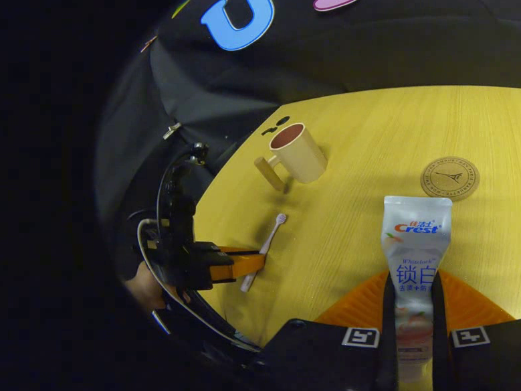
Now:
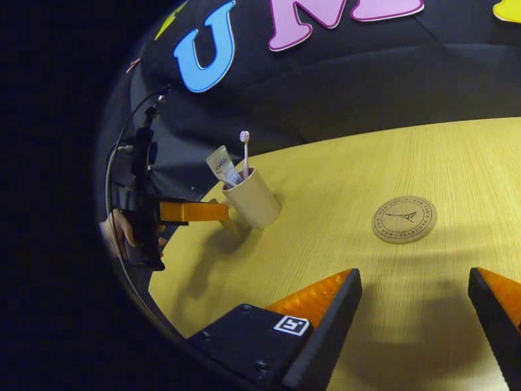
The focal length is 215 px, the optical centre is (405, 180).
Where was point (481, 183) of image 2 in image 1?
[520, 155]
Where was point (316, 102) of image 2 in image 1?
[364, 56]
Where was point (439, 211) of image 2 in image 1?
[482, 176]
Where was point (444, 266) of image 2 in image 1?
[482, 230]
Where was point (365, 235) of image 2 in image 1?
[414, 190]
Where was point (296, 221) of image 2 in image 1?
[346, 173]
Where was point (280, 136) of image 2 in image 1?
[322, 85]
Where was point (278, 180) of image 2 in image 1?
[322, 129]
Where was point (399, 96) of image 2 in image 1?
[449, 58]
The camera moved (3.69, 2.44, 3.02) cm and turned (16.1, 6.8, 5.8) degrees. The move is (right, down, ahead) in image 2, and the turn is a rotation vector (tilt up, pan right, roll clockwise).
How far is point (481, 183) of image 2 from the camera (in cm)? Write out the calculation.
Same point in image 1: (520, 155)
Lens distortion: too large to triangulate
Depth ~ 32.5 cm
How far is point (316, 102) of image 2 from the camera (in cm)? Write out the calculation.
Same point in image 1: (364, 56)
Lens distortion: too large to triangulate
Depth ~ 49.1 cm
